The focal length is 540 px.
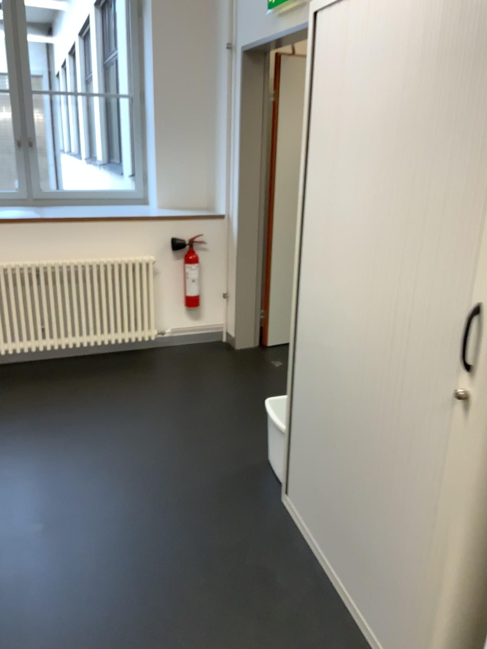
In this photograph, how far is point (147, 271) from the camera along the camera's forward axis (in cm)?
370

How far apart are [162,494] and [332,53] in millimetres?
1825

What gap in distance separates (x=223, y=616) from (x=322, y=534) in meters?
0.43

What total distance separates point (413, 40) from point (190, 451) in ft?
6.69

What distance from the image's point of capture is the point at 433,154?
121 centimetres

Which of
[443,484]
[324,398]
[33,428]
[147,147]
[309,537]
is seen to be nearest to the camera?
[443,484]

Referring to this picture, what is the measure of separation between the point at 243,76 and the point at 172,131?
2.69 ft

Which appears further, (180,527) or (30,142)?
(30,142)

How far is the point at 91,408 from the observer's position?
10.1ft

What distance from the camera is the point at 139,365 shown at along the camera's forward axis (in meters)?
3.68

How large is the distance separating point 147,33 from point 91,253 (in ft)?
5.66

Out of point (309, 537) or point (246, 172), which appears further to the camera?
point (246, 172)

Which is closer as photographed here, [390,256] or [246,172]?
[390,256]

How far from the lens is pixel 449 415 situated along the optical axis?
3.96 ft

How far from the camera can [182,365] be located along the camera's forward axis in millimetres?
3715

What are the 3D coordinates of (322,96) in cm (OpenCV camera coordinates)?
(24, -68, 166)

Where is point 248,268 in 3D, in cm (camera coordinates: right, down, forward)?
(4, -35, 392)

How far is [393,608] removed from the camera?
4.95 ft

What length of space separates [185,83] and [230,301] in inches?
64.3

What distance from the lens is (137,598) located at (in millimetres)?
1812

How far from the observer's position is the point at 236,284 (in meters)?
4.00

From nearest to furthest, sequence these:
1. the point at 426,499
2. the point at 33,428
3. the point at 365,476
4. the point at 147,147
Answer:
1. the point at 426,499
2. the point at 365,476
3. the point at 33,428
4. the point at 147,147

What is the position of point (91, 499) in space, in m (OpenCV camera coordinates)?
(-0.64, 0.77, 2.30)
